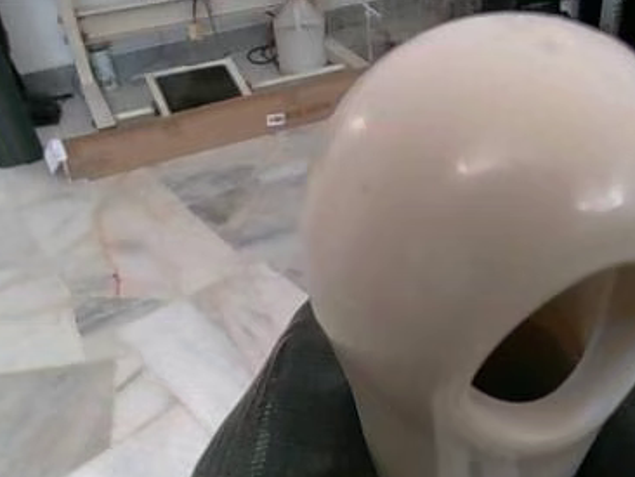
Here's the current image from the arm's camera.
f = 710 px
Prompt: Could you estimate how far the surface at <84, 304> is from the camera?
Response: The distance between the lens and the surface at <84, 304> is 53.3 in.

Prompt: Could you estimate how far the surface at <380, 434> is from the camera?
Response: The distance between the lens and the surface at <380, 434> is 2.4 in.

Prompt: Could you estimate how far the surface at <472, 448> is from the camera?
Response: The distance between the lens and the surface at <472, 448> is 2.2 in.

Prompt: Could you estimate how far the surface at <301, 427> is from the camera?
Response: The distance between the lens and the surface at <301, 427> is 2.5 in.

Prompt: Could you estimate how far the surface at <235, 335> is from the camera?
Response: The distance between the lens and the surface at <235, 335> is 48.8 in.

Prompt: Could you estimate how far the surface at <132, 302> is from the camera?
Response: The distance between the lens and the surface at <132, 302> is 52.9 in.

